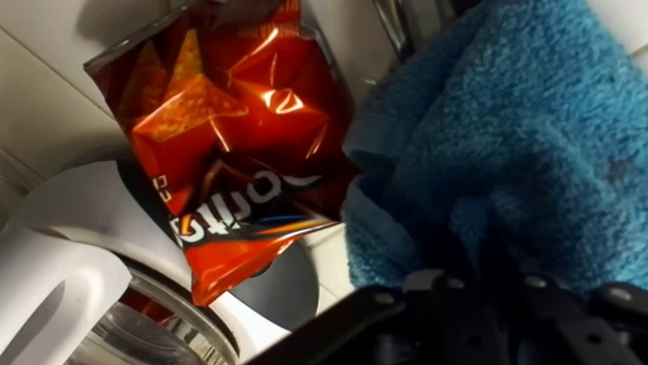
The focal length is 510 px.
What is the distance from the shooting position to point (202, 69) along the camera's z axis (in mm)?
209

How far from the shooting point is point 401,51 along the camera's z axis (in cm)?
19.3

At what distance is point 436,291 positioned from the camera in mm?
121

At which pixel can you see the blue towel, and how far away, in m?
(623, 152), 0.159 m

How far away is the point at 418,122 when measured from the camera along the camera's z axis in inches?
6.61

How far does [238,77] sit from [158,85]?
0.112 ft

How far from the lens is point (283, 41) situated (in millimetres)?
197

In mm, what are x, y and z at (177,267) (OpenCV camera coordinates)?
(-78, 46, 284)

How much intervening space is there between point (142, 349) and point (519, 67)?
0.309 meters

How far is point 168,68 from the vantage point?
0.212 metres

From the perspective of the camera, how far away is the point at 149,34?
0.222 meters

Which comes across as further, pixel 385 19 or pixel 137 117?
pixel 137 117

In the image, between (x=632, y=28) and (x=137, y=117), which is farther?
(x=137, y=117)

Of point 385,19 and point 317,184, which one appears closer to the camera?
point 385,19

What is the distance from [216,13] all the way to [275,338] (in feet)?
0.658

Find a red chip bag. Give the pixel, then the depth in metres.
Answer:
(239, 131), 0.225 metres

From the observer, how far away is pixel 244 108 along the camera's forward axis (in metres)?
0.215

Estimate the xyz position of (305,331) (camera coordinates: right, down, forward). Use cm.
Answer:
(-0.4, 3.1, 10.7)

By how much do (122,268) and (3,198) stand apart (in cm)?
22.2
